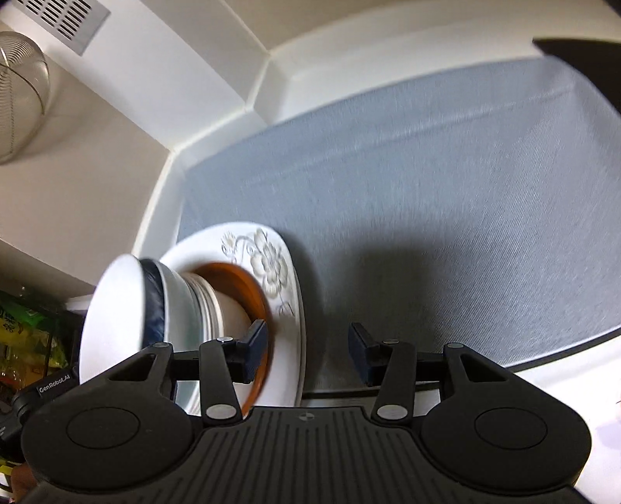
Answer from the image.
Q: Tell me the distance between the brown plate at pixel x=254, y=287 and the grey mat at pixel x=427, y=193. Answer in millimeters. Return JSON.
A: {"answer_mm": 139}
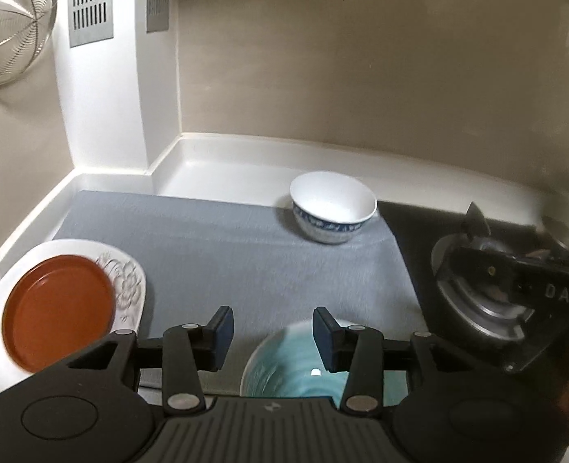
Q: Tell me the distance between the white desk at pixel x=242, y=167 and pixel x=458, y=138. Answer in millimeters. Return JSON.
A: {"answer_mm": 431}
